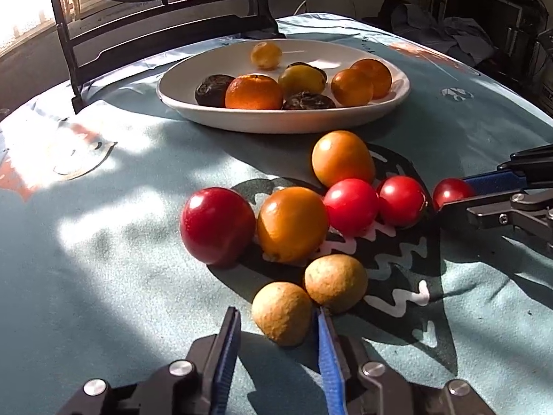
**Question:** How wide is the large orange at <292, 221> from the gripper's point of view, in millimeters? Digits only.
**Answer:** 35

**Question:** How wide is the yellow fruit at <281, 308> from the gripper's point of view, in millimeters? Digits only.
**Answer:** 27

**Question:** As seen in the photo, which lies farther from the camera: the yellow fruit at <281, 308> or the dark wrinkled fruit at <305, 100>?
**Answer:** dark wrinkled fruit

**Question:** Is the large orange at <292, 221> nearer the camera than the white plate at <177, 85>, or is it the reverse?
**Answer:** large orange

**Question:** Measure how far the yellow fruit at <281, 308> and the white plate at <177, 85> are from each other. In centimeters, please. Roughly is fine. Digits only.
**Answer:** 26

